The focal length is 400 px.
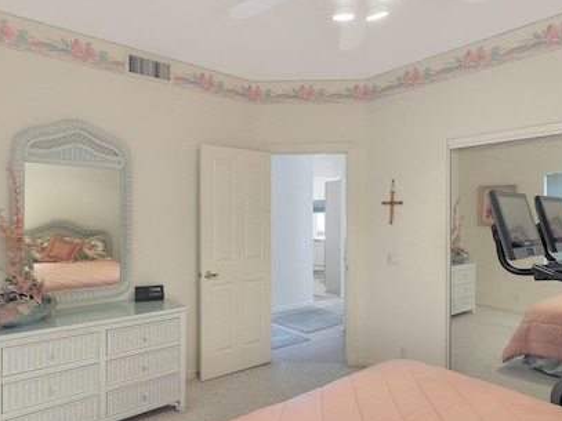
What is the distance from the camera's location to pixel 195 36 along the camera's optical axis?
9.47ft

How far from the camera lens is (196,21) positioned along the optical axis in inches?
105

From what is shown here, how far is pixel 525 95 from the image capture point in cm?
279

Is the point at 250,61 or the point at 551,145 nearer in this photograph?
the point at 551,145

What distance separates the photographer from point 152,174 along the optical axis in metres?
3.17

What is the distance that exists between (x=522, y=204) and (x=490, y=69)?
1.34 meters

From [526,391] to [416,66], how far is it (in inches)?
101

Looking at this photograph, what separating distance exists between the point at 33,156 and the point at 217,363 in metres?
2.17

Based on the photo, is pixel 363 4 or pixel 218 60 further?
pixel 218 60

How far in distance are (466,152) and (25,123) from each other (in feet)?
10.4

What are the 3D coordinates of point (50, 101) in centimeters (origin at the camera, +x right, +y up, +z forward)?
(-159, 75, 270)

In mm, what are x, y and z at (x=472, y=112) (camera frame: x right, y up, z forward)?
(1445, 736, 3053)

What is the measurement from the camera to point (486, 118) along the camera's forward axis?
9.79 ft

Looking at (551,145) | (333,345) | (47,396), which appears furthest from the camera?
(333,345)

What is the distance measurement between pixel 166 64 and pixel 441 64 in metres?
2.22

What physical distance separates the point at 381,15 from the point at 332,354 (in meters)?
3.23

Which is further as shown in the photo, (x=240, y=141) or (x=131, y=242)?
(x=240, y=141)

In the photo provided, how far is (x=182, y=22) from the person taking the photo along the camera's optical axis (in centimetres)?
268

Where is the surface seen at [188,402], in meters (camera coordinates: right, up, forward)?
(-0.70, -1.46, 2.93)

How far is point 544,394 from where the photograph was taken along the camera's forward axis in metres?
2.58

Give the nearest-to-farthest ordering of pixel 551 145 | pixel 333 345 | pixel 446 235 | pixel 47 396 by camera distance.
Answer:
pixel 47 396, pixel 551 145, pixel 446 235, pixel 333 345

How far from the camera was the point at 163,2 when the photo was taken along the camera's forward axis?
2.43m

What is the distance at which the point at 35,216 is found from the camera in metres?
2.58
